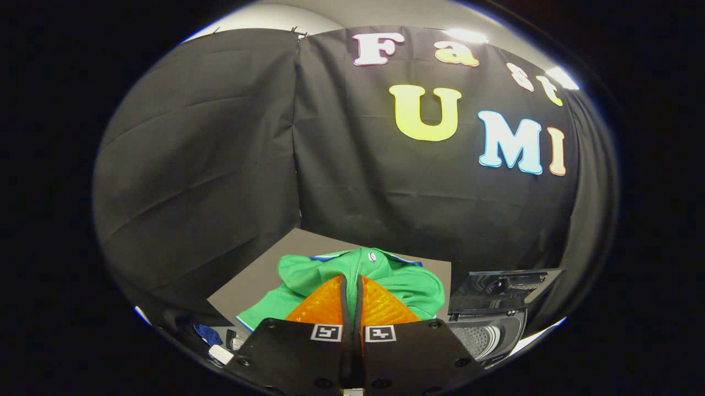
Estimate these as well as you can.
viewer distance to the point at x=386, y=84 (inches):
25.0
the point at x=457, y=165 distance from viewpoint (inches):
27.5
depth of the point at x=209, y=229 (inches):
22.1
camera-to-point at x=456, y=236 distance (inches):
31.5
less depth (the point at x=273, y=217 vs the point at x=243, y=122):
point at x=243, y=122
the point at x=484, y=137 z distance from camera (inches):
23.6
